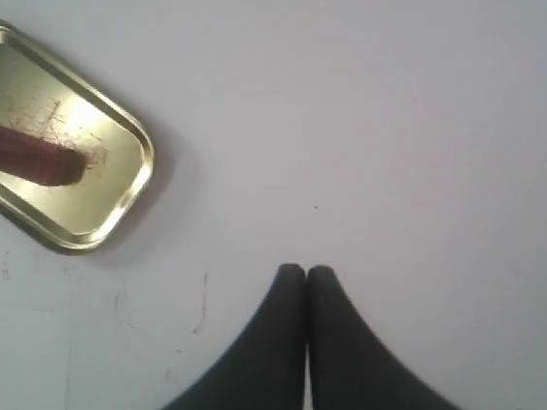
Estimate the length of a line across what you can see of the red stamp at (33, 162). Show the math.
Actual size ~ 2.3 cm
Opposite edges: (28, 180), (42, 139)
Size in pixels = sqrt((42 - 28)**2 + (180 - 139)**2) = 43 px
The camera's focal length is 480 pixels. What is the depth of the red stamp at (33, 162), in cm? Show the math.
Depth = focal length * actual size / size in pixels = 480 * 2.3 / 43 = 25.7 cm
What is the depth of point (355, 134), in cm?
26.4
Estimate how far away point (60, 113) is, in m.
0.266
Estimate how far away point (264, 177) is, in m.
0.262
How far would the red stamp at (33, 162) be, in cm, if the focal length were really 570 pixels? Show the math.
Depth = focal length * actual size / size in pixels = 570 * 2.3 / 43 = 30.5 cm
